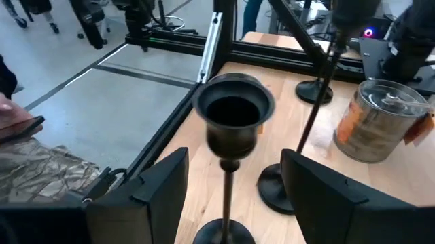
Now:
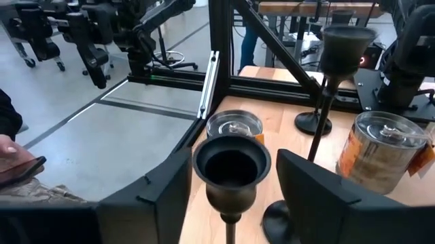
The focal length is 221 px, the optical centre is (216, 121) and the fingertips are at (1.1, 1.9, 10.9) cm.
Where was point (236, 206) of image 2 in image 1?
[235, 150]
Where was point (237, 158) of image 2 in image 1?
[240, 104]
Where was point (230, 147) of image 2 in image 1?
[233, 93]
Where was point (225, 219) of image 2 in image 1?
[224, 167]
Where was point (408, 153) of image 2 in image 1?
[407, 121]
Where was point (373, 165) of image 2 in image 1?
[371, 133]
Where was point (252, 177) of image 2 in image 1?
[254, 121]
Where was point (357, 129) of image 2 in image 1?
[359, 96]
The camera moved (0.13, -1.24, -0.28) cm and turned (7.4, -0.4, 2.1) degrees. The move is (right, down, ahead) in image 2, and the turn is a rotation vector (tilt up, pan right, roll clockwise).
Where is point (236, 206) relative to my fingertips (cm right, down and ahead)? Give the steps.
Match in image 1: (235, 150)
Lens distortion: small
With the camera's turn undone = (235, 150) rotated by (-7.4, 0.4, -2.1) degrees = (239, 179)
Shift in y = 179 − 206 = -27 px
Pixels from centre = 179 − 121 = 58 px
Depth = (focal length × move down − pixels from centre × move ahead) / shift = (221 × (-1.24) − 58 × (-0.28)) / (-27) = (-274.04 − (-16.24)) / (-27) = -257.8 / (-27) = 9.5 cm
Right of the camera = (x − centre x) × depth / focal length = (236 − 216) × 9.5 / 221 = 0.9 cm
Down from the camera = (y − centre y) × depth / focal length = (206 − 121) × 9.5 / 221 = 3.7 cm
From the fingertips = (right, down, depth) − fingertips = (0.9, 3.7, 9.5) − (1.1, 1.9, 10.9) = (-0.2, 1.8, -1.4) cm
If I closed now, would that point be between the fingertips? maybe
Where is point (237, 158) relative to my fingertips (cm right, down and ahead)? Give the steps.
Match in image 1: (240, 104)
Lens distortion: small
With the camera's turn undone = (240, 104) rotated by (-7.4, 0.4, -2.1) degrees = (241, 132)
Shift in y = 132 − 158 = -26 px
Pixels from centre = 132 − 121 = 11 px
Depth = (focal length × move down − pixels from centre × move ahead) / shift = (221 × (-1.24) − 11 × (-0.28)) / (-26) = (-274.04 − (-3.08)) / (-26) = -270.96 / (-26) = 10.4 cm
Right of the camera = (x − centre x) × depth / focal length = (237 − 216) × 10.4 / 221 = 1.0 cm
Down from the camera = (y − centre y) × depth / focal length = (158 − 121) × 10.4 / 221 = 1.7 cm
From the fingertips = (right, down, depth) − fingertips = (1.0, 1.7, 10.4) − (1.1, 1.9, 10.9) = (-0.1, -0.2, -0.5) cm
If I closed now, would that point be between the fingertips? yes
